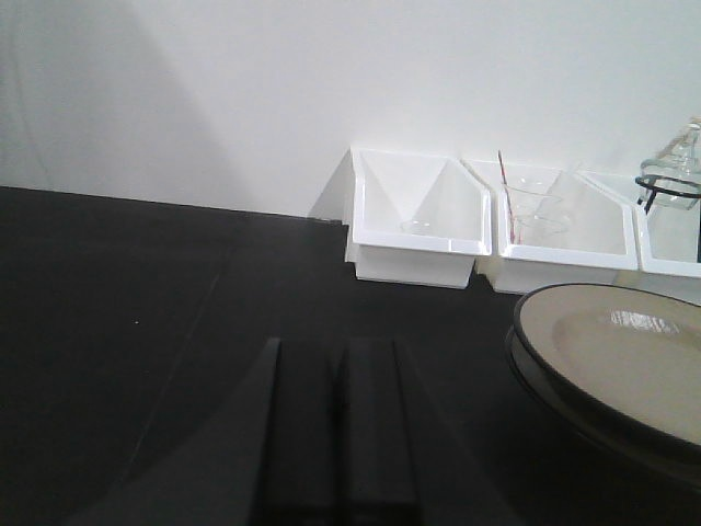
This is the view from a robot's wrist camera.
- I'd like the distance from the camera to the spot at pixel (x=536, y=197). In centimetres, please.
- 79.1 cm
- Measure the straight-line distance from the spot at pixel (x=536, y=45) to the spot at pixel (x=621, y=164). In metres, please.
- 0.220 m
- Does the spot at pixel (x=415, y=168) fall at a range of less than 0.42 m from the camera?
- no
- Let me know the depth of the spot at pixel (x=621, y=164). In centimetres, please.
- 79.5 cm
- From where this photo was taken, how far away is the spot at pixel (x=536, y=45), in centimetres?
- 73.5 cm
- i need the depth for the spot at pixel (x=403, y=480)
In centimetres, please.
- 7.4 cm
